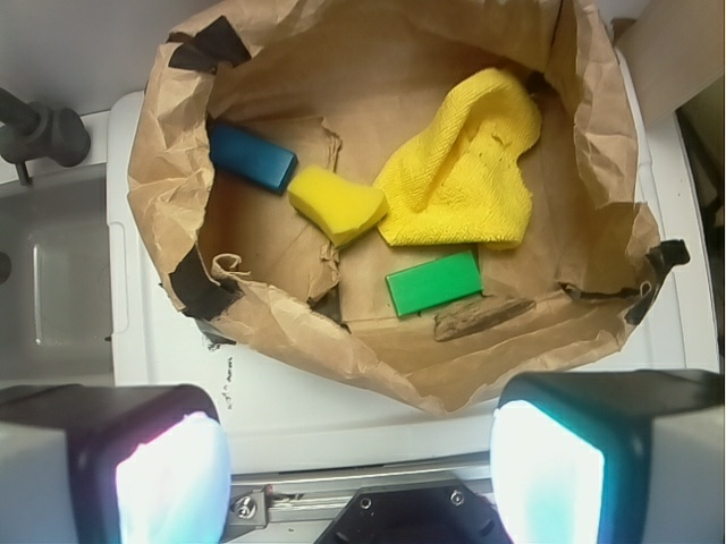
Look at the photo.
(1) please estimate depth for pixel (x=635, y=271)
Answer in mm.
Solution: 154 millimetres
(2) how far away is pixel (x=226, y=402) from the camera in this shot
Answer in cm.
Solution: 26.5 centimetres
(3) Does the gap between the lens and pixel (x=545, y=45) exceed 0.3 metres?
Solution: no
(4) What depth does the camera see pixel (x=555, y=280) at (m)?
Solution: 0.249 metres
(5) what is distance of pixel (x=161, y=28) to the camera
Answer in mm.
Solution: 232 millimetres
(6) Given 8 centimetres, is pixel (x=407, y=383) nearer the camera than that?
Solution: no
